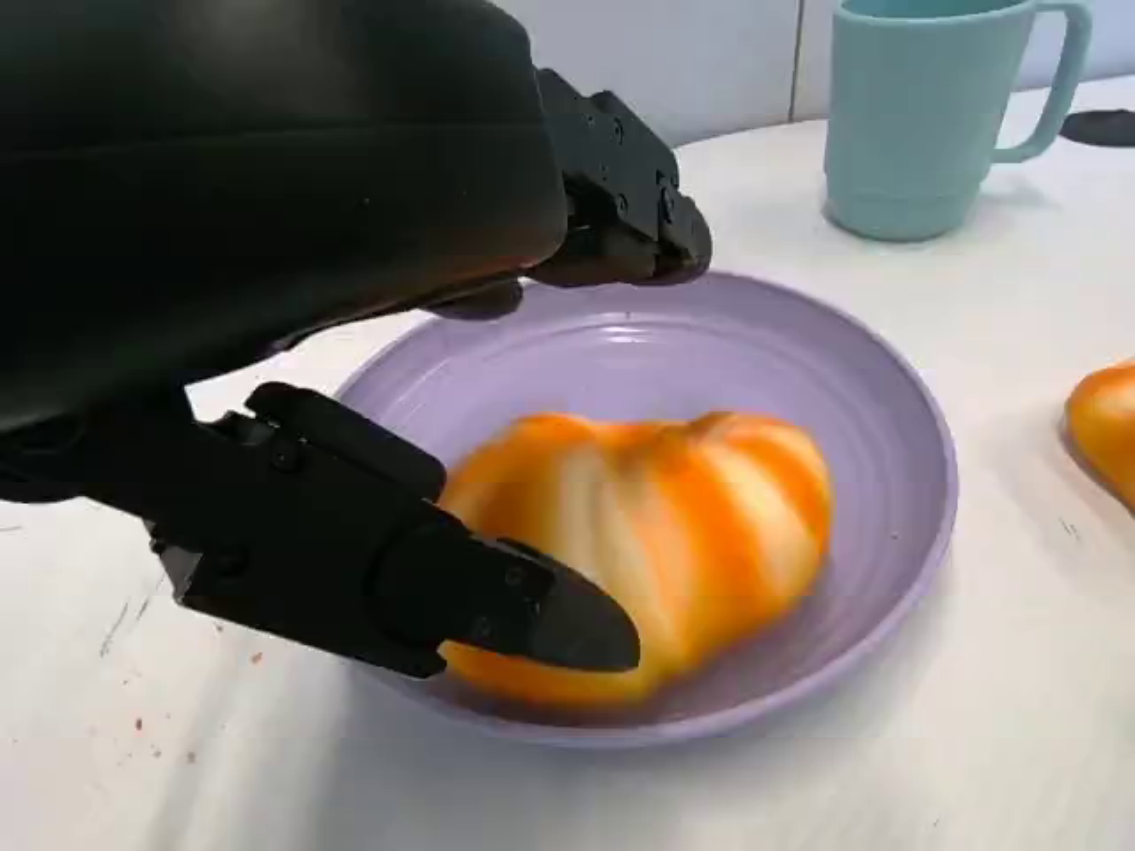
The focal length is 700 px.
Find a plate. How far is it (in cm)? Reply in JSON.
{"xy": [719, 341], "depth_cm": 27.5}
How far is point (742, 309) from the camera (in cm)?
27.4
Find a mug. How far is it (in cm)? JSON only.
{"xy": [924, 70], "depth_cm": 28.0}
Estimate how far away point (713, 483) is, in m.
0.16
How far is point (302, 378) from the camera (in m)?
0.31
